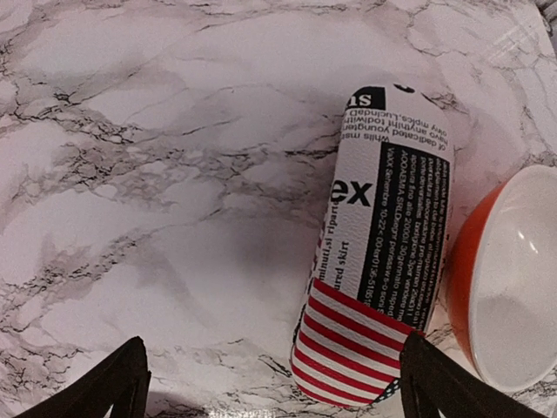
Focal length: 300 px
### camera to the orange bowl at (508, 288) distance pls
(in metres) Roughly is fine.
The orange bowl at (508, 288) sits about 0.15 m away.

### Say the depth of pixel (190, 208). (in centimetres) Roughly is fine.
The depth is 15 cm.

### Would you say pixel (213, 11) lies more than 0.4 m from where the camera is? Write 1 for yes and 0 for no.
0

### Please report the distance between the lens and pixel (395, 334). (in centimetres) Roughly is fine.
Maybe 11 cm.

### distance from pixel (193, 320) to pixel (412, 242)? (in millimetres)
About 112 mm, straight-line.

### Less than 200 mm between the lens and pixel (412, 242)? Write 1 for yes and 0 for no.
1

